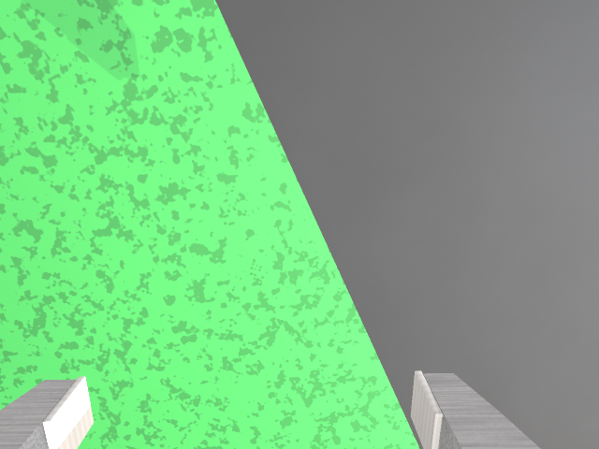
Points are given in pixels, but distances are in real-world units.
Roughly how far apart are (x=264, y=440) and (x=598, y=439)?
0.190m

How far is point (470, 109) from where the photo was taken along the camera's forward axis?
0.572ft

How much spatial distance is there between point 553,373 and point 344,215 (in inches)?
5.72

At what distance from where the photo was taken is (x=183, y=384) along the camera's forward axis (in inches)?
8.15

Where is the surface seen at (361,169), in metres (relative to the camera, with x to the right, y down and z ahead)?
(0.029, -0.025, 0.180)

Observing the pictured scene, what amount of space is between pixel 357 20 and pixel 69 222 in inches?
6.29

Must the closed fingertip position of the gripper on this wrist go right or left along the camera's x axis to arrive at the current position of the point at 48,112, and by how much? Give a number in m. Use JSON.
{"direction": "left", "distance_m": 0.100}

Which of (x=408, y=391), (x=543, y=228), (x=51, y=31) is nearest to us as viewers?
(x=51, y=31)

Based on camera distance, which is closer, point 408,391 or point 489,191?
point 489,191

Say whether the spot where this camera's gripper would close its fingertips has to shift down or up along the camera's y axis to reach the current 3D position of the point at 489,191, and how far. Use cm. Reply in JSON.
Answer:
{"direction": "up", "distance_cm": 5.8}

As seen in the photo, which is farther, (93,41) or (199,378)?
(199,378)

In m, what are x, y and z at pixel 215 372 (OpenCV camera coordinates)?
(-0.044, 0.079, 0.205)

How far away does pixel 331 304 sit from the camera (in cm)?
19.7

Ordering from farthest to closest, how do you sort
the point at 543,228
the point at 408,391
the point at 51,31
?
the point at 408,391
the point at 543,228
the point at 51,31

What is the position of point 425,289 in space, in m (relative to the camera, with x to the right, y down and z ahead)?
(0.064, 0.033, 0.196)

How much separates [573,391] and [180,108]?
0.251 metres

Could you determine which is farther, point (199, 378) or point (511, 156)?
point (199, 378)

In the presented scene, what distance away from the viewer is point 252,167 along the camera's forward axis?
17.9 cm

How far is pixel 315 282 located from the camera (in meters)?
0.193

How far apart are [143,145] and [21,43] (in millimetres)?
64

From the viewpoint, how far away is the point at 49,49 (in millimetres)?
165

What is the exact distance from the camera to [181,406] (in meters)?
0.210

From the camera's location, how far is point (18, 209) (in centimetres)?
18.2

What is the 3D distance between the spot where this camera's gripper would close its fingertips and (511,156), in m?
0.157

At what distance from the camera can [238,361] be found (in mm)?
204

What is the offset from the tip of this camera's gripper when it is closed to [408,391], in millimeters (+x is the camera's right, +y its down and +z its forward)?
(71, 49, 116)

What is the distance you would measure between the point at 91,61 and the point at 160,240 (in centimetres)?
8.4
